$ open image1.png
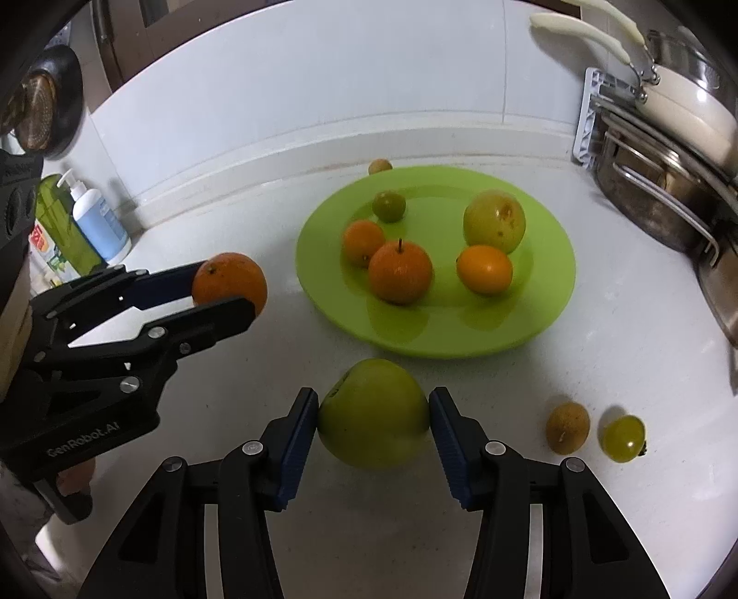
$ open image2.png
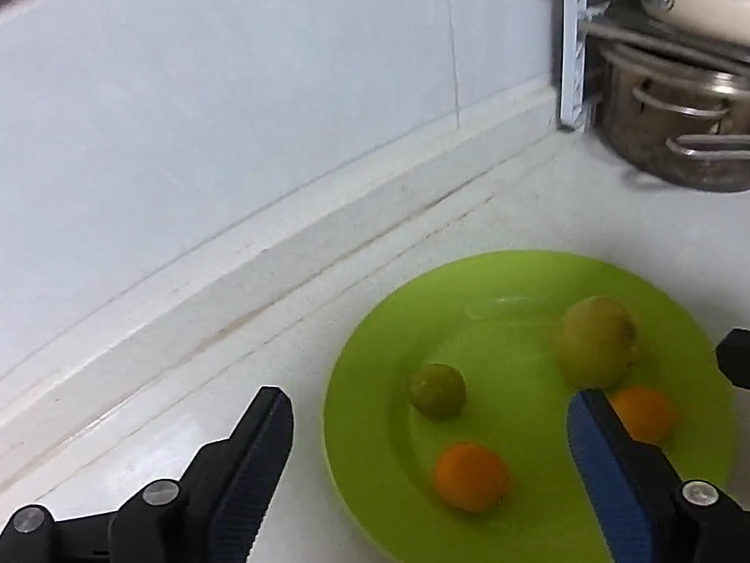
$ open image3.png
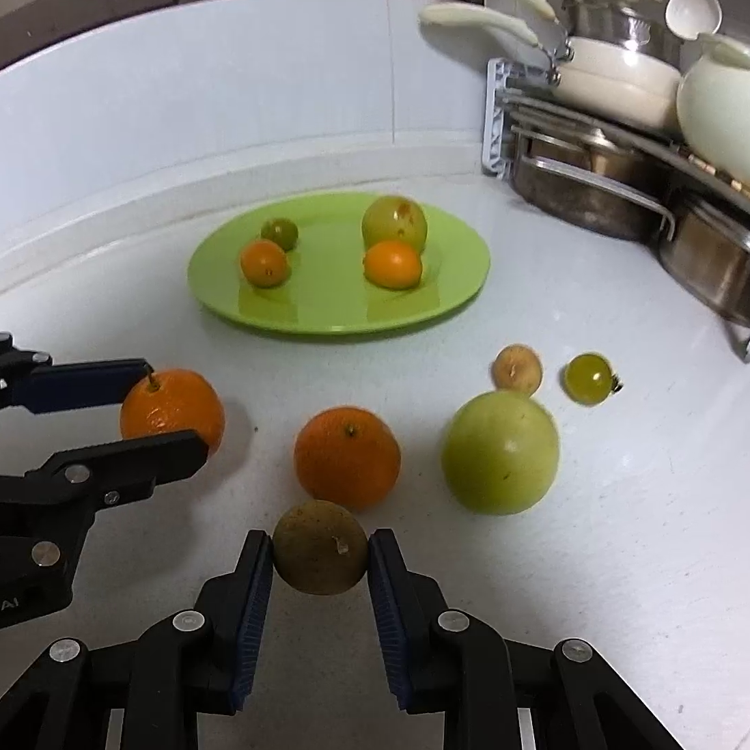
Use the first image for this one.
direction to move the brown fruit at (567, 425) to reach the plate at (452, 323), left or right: left
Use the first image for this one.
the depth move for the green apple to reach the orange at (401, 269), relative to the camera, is farther
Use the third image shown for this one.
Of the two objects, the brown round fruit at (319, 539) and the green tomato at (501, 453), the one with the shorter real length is the brown round fruit.
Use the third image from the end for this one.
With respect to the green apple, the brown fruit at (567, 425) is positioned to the right in the frame.
